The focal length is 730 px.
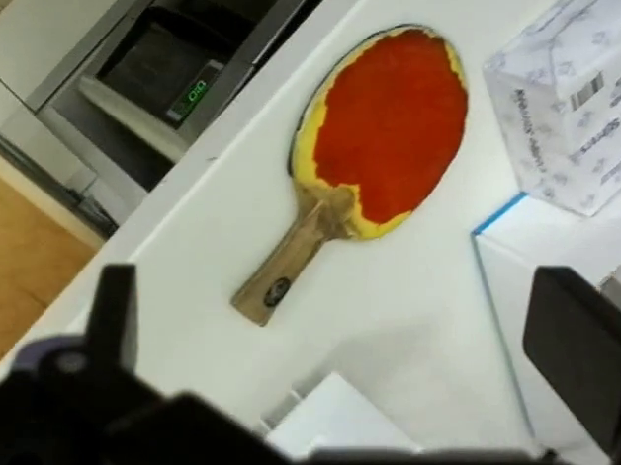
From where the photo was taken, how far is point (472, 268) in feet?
2.371

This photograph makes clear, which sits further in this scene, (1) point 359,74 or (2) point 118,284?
(1) point 359,74

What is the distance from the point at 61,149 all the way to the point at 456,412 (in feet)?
1.620

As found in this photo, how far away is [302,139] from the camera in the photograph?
1.728ft

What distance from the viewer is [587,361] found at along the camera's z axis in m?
0.146

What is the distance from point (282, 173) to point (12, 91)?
1.693 ft

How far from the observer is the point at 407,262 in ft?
2.177

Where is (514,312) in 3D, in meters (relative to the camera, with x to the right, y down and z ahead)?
(0.194, 0.077, 0.748)

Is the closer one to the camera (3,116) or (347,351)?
(347,351)

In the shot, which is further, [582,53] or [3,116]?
[3,116]

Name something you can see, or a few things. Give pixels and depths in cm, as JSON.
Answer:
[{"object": "white patterned cardboard box", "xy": [603, 87], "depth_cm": 58.9}, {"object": "white countertop", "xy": [398, 287], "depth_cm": 67.1}]

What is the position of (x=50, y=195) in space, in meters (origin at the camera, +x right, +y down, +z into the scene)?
(-0.193, -0.027, 0.518)

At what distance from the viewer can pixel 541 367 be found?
16.5 cm

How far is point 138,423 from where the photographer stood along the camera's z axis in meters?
0.092

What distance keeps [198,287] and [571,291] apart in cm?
40.5

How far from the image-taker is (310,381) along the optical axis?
648 mm

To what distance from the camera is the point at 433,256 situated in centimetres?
68.2

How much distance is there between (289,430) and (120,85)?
403 millimetres
